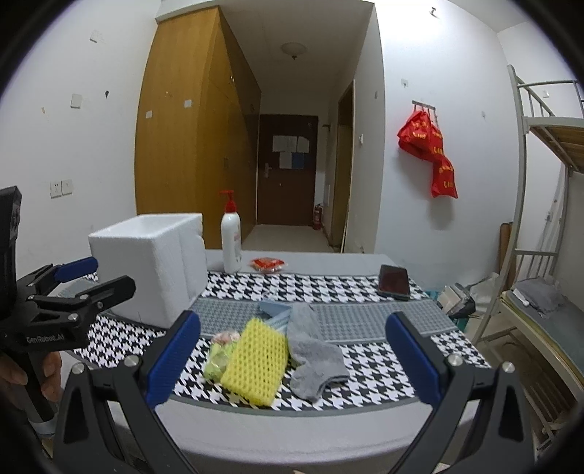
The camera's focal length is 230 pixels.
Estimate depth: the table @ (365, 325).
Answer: 364 millimeters
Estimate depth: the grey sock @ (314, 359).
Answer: 270 millimeters
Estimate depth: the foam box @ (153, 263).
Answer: 277 millimeters
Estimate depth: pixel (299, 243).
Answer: 3216 millimeters
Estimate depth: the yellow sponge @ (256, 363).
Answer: 244 millimeters
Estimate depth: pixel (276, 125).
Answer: 3552 millimeters
